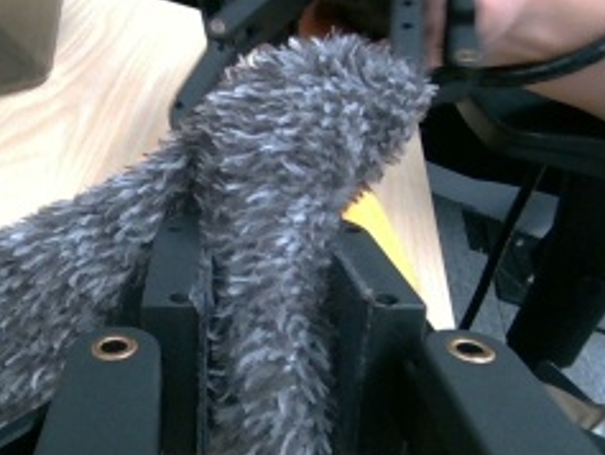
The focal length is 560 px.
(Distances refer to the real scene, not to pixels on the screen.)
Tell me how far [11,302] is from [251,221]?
0.149 ft

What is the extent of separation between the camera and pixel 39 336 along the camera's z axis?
0.091 meters

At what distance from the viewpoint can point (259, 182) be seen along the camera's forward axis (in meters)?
0.100

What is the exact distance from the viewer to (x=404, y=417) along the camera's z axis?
0.081 meters

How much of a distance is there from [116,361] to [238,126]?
2.27 inches

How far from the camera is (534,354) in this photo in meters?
0.555

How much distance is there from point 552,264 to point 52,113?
1.368 ft

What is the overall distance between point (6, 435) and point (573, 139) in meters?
0.384

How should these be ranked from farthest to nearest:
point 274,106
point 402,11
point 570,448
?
point 402,11 > point 274,106 > point 570,448

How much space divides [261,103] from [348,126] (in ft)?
0.059

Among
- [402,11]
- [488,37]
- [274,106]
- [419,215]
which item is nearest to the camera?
[274,106]

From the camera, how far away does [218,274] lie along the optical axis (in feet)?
0.301

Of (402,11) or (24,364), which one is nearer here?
(24,364)

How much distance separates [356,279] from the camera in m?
0.086

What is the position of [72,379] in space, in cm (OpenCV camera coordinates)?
(-2.7, 1.8, 6.2)

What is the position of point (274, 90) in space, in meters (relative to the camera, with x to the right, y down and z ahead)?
(-0.006, -0.029, 0.116)

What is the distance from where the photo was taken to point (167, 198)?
113 mm

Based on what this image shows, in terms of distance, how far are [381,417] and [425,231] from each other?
0.904 feet

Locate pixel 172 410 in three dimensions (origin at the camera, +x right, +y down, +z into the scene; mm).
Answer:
(-19, 26, 78)

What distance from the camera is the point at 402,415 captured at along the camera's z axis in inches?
3.20

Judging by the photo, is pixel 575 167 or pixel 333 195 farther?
pixel 575 167

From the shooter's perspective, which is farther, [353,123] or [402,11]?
[402,11]

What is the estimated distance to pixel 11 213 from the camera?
0.816ft
